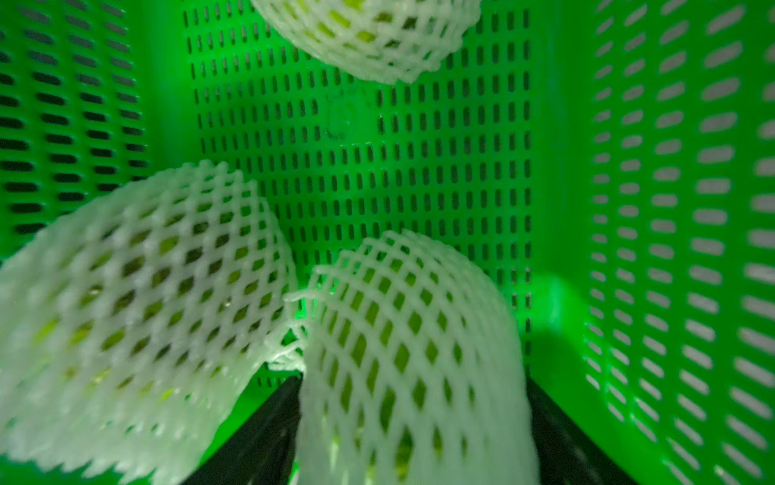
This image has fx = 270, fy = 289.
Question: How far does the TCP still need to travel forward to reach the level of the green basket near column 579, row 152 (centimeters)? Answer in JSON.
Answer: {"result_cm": 5.4}

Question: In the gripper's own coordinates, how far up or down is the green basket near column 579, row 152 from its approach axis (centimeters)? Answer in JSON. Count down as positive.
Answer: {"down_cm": -6.6}

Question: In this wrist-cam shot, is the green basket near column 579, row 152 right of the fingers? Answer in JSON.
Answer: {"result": true}

